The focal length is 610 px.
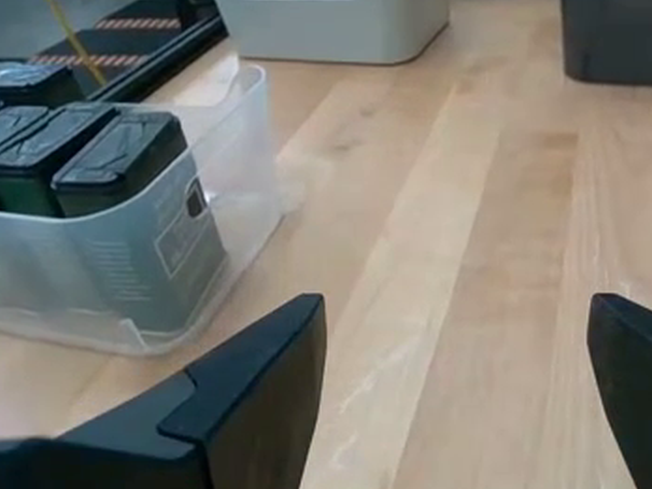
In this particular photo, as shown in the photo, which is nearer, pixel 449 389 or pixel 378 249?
pixel 449 389

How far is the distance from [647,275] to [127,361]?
234mm

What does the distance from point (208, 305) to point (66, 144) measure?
0.092m

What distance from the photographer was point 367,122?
420mm

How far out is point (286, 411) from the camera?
0.282 feet

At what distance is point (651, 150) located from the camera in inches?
13.09

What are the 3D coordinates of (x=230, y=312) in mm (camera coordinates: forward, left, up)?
(292, 43, -32)

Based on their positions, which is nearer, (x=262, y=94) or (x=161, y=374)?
(x=161, y=374)

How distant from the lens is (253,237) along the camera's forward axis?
12.64 inches

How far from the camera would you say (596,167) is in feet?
1.079

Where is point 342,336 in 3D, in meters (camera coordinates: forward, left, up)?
(0.265, -0.008, -0.040)

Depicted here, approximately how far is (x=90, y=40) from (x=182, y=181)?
3606mm

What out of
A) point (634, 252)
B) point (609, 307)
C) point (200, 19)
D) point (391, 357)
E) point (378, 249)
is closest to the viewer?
point (609, 307)

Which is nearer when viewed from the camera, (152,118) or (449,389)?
(449,389)

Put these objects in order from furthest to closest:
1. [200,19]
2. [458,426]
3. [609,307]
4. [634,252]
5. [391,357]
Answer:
[200,19] → [634,252] → [391,357] → [458,426] → [609,307]

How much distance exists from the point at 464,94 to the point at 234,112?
20.8cm

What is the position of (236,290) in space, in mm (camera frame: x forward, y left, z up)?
(303, 43, -22)

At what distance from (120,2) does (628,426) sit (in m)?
4.372

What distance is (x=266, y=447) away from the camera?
79mm

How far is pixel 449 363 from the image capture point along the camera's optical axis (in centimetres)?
24.2

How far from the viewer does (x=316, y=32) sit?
0.485 m

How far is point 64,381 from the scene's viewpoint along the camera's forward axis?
10.92 inches
